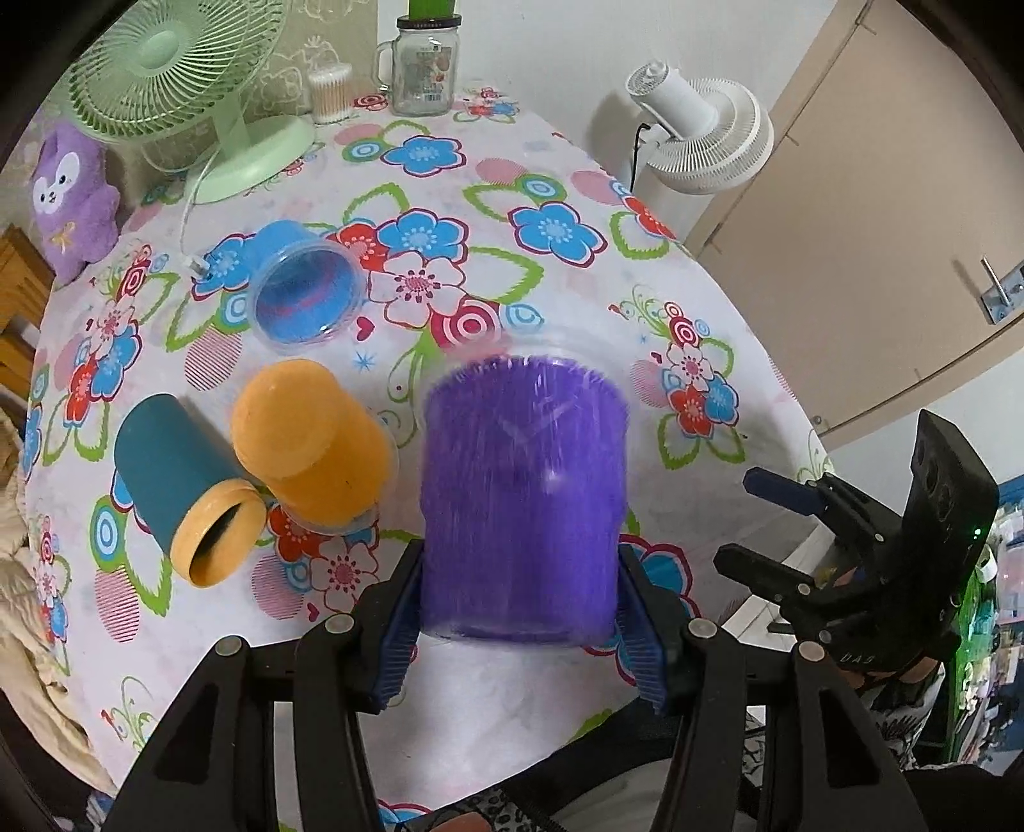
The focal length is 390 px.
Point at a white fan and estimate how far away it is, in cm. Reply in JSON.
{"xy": [712, 137], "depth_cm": 46.8}
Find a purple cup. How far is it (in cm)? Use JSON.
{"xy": [524, 463], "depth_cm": 8.2}
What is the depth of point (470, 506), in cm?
8.4
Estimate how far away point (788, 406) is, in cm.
28.6
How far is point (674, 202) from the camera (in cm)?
99.5
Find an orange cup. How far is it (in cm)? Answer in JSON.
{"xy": [325, 457], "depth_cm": 13.9}
